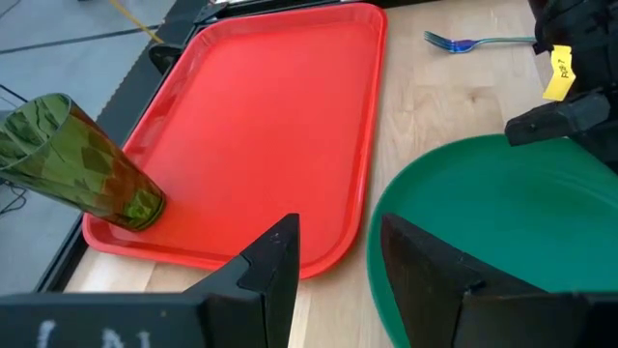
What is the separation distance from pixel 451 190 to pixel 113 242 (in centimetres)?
38.7

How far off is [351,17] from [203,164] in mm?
331

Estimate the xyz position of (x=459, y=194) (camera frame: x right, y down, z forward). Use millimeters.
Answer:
(141, 17, 298)

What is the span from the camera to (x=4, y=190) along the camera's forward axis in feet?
6.467

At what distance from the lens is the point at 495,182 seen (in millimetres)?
293

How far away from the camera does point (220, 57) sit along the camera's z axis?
561 millimetres

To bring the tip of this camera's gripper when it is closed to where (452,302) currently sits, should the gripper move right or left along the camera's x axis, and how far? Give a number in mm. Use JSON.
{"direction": "right", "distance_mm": 17}

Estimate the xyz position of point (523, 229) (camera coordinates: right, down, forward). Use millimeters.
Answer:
(184, 46, 269)

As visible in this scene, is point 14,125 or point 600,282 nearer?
point 600,282

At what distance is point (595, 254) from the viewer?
245 millimetres

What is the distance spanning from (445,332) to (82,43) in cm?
415.6

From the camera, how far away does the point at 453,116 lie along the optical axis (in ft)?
1.182

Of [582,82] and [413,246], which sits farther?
[582,82]

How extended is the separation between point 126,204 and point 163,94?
0.225 m

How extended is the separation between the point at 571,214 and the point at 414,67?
25.3 centimetres

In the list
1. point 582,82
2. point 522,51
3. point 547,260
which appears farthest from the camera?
point 522,51

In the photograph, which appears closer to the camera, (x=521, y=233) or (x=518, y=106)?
(x=521, y=233)

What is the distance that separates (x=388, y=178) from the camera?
33.7cm

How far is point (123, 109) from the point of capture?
554mm

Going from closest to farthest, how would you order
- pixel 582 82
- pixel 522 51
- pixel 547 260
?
1. pixel 582 82
2. pixel 547 260
3. pixel 522 51

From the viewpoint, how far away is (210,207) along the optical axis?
0.378 meters

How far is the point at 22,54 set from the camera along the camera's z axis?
339.0cm

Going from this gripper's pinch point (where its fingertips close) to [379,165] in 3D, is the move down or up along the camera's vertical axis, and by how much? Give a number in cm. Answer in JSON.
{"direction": "up", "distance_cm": 3.2}

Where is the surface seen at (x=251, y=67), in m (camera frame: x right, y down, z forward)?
(-0.100, -0.182, 0.519)

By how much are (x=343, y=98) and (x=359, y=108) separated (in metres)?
0.033

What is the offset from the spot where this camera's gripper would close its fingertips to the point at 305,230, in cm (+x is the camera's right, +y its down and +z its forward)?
(-1.6, 3.7, 21.8)

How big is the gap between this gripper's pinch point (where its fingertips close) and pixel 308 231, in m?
0.220
